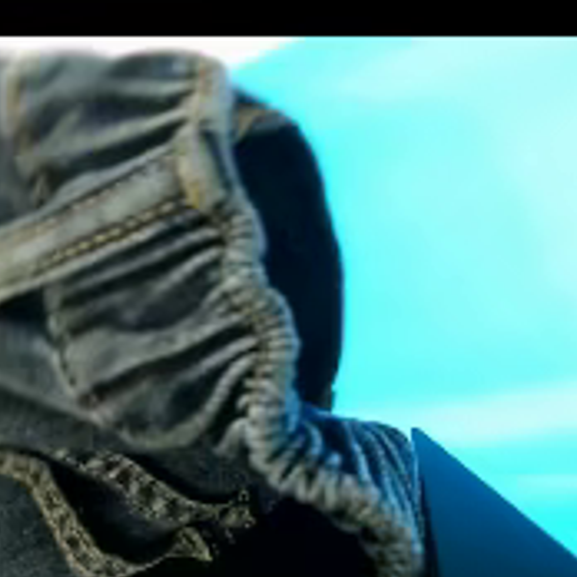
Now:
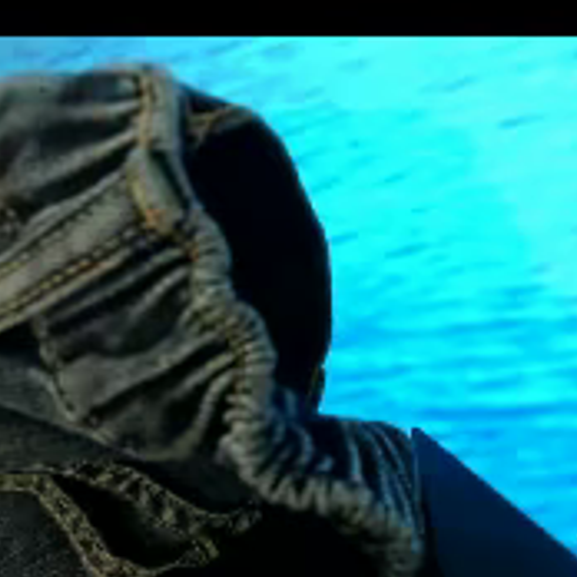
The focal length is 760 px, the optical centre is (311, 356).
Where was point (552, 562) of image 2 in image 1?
on the gripper
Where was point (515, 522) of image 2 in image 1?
on the gripper
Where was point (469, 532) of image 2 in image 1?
on the gripper
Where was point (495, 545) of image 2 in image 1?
on the gripper
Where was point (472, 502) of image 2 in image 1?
on the gripper
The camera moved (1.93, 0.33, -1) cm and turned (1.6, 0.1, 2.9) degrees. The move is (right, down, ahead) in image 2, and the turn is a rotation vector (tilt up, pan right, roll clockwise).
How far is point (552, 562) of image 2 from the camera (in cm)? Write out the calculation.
Match in image 1: it moves with the camera, so can't triangulate
Estimated depth: about 10.7 cm
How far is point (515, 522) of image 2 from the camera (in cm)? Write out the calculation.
Match in image 1: it moves with the camera, so can't triangulate
Estimated depth: about 11.7 cm
